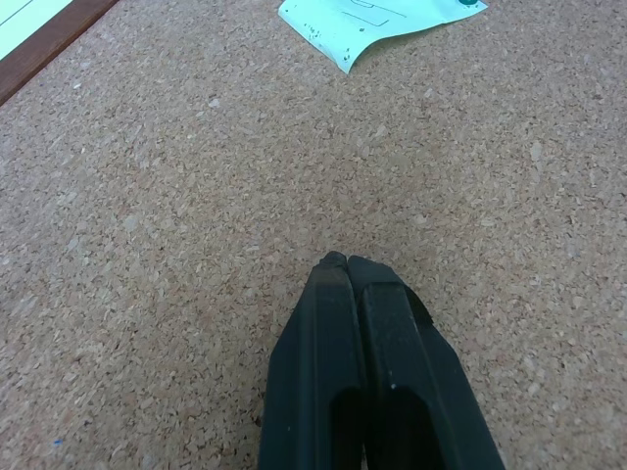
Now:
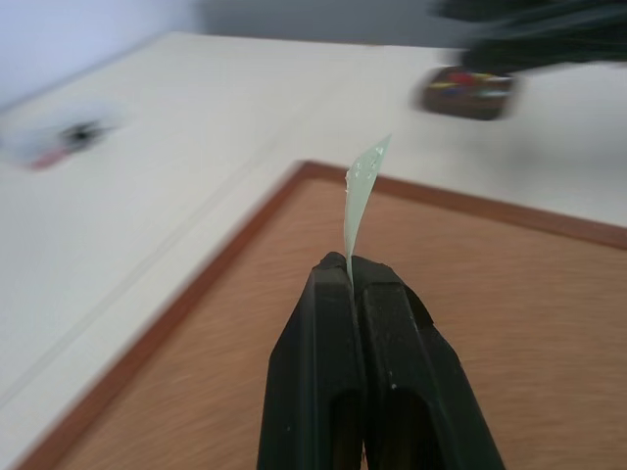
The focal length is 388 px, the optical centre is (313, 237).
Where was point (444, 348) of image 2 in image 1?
on the gripper
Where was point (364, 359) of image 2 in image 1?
on the gripper
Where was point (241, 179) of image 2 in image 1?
out of view
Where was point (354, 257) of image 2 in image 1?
on the gripper
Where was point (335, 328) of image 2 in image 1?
on the gripper
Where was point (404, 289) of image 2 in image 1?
on the gripper
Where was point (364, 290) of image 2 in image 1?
on the gripper
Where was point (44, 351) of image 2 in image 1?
out of view
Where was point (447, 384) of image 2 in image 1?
on the gripper
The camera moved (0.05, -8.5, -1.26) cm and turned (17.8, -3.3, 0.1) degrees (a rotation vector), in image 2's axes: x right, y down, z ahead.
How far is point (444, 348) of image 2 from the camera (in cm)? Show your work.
Match in image 1: it moves with the camera, so can't triangulate
Depth ~ 6.5 cm
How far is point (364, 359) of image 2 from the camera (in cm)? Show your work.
Match in image 1: it moves with the camera, so can't triangulate
Depth ~ 6.3 cm
